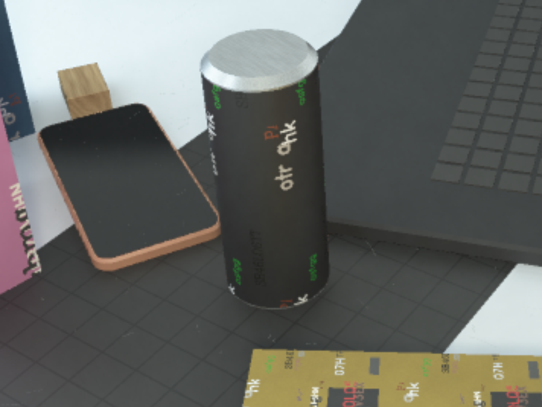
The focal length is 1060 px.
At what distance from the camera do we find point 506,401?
0.445m

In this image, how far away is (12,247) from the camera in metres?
0.552

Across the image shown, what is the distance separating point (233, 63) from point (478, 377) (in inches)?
6.84

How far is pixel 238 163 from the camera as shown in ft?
1.575

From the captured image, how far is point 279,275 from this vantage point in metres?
0.515

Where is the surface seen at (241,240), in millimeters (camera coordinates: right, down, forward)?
(-14, 17, 508)

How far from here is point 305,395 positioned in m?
0.457

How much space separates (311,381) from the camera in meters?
0.463

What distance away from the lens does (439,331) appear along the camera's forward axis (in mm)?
512

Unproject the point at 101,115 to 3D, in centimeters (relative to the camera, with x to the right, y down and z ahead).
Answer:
(-10.8, -5.7, 68.3)

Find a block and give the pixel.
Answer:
(84, 90)

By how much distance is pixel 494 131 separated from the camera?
62.7 cm
